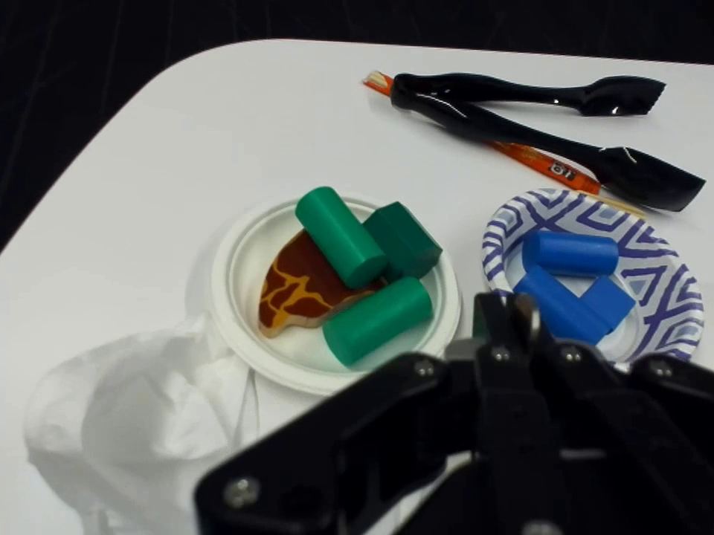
**closest to cam between pixel (151, 154) and pixel (105, 284)?**
pixel (105, 284)

**How far is pixel (345, 131) from pixel (680, 336)? A rough figure will do.**
roughly 0.29 m

**What is the distance between the camera and pixel (680, 336)? A rough figure will do.**
roughly 0.32 m

**Give the depth of pixel (60, 458) relative to the camera. A rough figure will do.**
roughly 0.20 m

**Please tell me the depth of pixel (596, 203) as seen from the camera. A rough figure will do.**
roughly 0.39 m

**What is the depth value of pixel (484, 264)? A rough figure will do.**
roughly 0.33 m

**How much distance separates the camera from pixel (345, 131)? A rough figure will do.**
roughly 0.45 m

